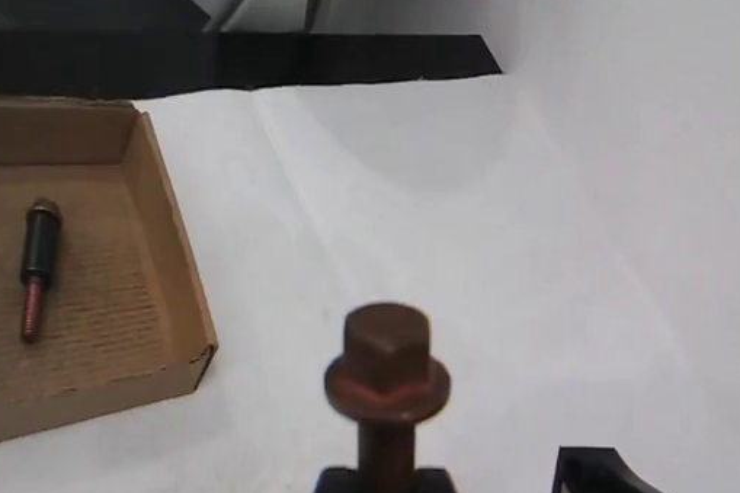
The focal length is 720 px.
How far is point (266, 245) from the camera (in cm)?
42.9
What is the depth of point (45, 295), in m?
0.354
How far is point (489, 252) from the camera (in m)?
0.500
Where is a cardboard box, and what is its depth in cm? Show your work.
Pixel: (128, 342)
Opposite edges: (63, 101), (63, 423)
Apparent size = 423 - 101 = 322 px
Physical size ≈ 16.3 cm
Depth = focal length * physical size / apparent size = 720 * 16.3 / 322 = 36.4 cm
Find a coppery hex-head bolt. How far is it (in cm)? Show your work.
Pixel: (44, 215)
Opposite edges: (30, 342), (46, 199)
Apparent size = sqrt((46 - 30)^2 + (342 - 199)^2) = 144 px
Physical size ≈ 7.4 cm
Depth = focal length * physical size / apparent size = 720 * 7.4 / 144 = 37.0 cm
